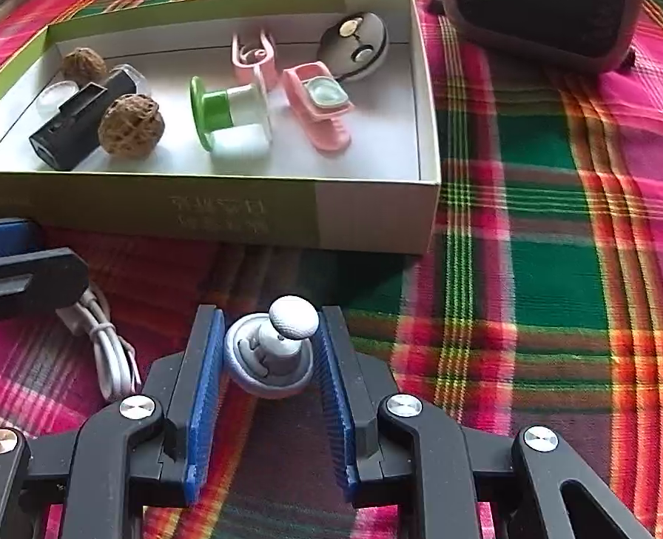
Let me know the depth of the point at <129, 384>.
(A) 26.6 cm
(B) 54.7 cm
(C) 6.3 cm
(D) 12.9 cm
(D) 12.9 cm
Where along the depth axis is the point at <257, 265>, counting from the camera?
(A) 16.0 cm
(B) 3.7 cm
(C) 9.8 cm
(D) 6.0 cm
(A) 16.0 cm
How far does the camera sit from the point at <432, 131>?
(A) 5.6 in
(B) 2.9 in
(A) 5.6 in
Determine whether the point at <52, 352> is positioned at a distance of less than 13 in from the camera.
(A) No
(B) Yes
(B) Yes
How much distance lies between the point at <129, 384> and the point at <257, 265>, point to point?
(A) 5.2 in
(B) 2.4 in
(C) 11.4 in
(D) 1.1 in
(B) 2.4 in
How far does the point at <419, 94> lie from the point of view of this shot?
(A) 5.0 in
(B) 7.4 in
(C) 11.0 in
(B) 7.4 in
